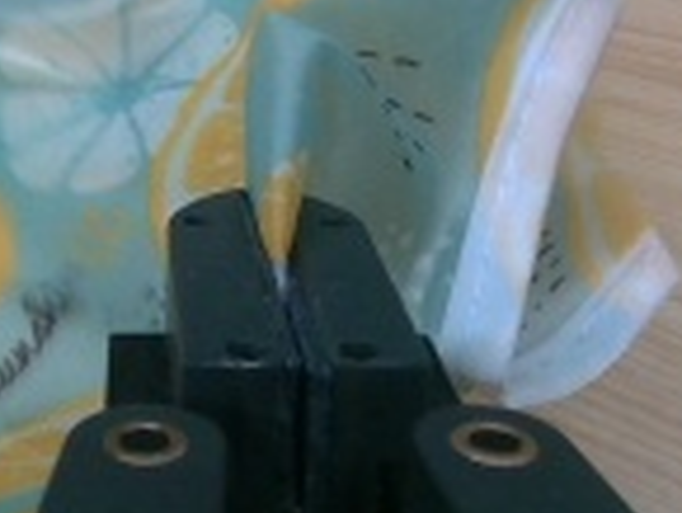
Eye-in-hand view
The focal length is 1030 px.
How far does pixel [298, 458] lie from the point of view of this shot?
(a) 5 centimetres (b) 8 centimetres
(b)

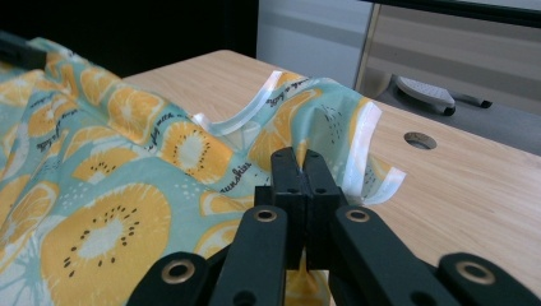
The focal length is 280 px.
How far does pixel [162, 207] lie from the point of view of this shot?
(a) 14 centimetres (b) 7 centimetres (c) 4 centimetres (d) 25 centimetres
(a)

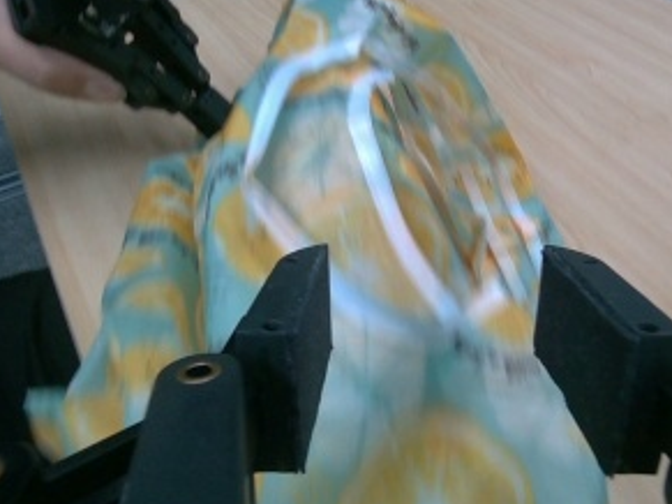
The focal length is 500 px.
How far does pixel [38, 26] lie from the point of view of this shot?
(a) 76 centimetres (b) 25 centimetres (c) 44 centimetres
(b)

